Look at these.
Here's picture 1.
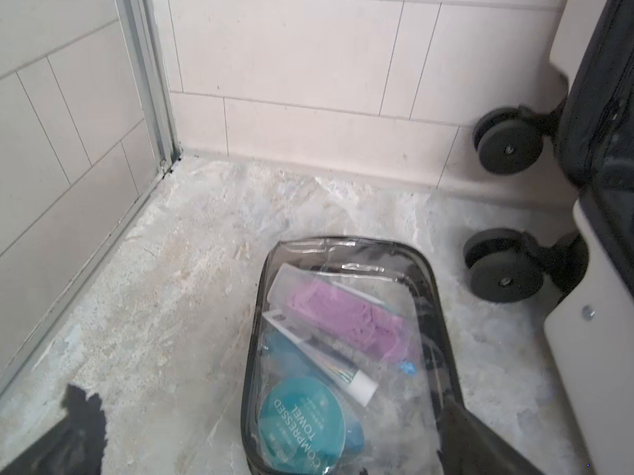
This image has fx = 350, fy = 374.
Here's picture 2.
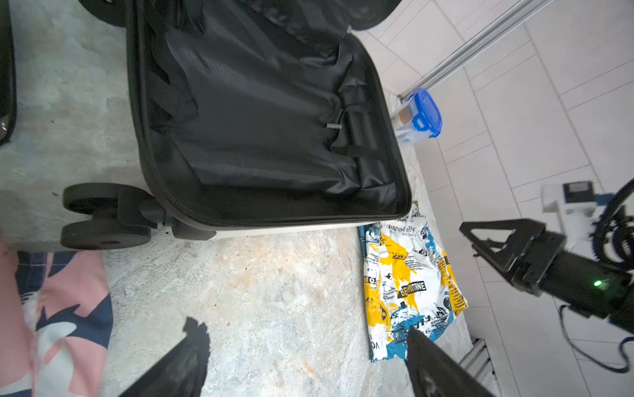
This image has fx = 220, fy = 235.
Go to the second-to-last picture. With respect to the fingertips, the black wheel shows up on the right side of the frame.
